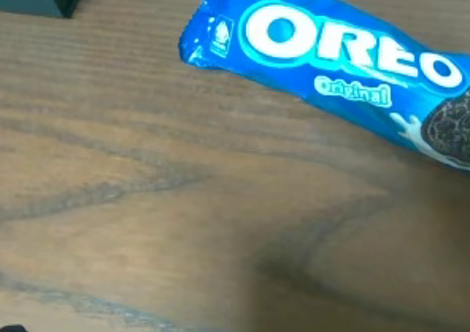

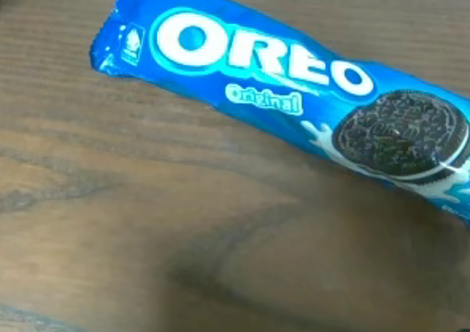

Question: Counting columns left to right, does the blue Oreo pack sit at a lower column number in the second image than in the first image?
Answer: yes

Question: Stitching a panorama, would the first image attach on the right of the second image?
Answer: no

